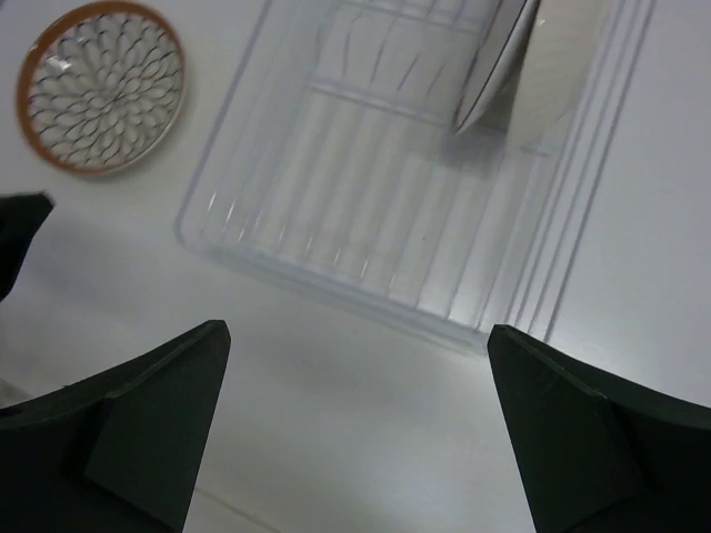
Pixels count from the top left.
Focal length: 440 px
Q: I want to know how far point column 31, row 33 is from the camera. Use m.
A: 0.536 m
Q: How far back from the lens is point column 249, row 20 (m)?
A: 0.503 m
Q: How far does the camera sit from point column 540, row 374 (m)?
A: 0.108 m
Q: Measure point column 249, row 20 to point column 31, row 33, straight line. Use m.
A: 0.280 m
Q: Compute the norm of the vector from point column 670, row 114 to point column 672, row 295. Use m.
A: 0.182 m
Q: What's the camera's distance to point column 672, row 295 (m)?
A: 0.410 m
